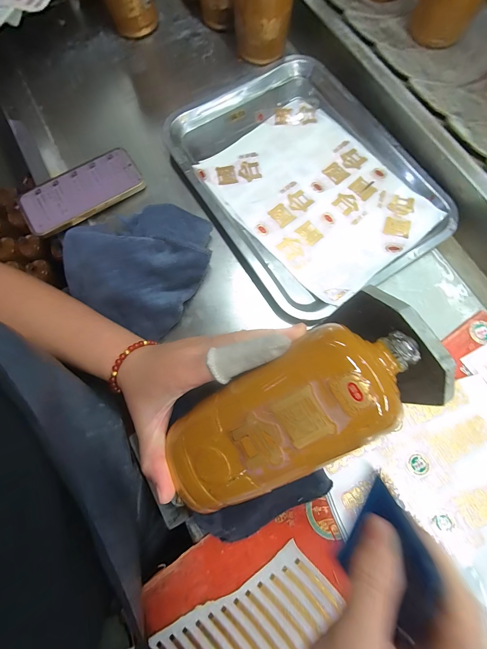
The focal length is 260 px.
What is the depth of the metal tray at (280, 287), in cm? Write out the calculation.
Opposite edges: (242, 82), (380, 284)
Physical size across the view: about 32.8 cm
Size in the image = sqrt((380 - 242)^2 + (284 - 82)^2) = 245 px
Distance from the camera = focal length * physical size / size in the image = 260 * 32.8 / 245 = 34.8 cm
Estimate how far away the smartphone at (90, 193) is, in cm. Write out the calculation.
Opposite edges: (26, 221), (136, 166)
Physical size across the view: about 16.6 cm
Size in the image = sqrt((136 - 26)^2 + (221 - 166)^2) = 123 px
Distance from the camera = focal length * physical size / size in the image = 260 * 16.6 / 123 = 35.1 cm
